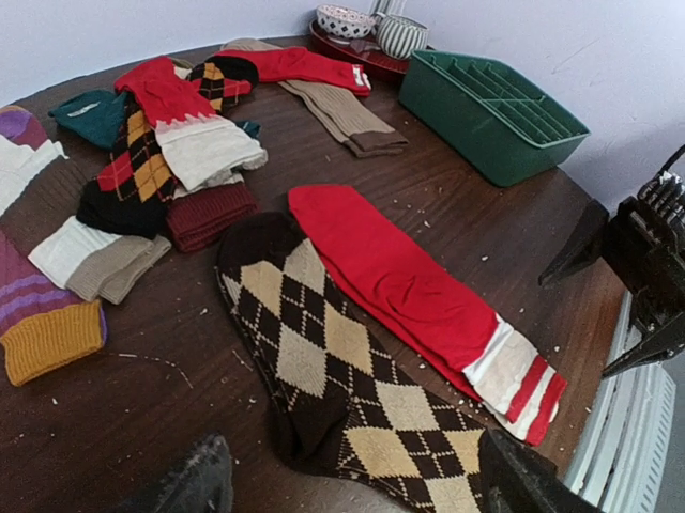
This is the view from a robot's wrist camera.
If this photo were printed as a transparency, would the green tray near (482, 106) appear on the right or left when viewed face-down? left
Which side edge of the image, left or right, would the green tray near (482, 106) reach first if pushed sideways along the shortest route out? right
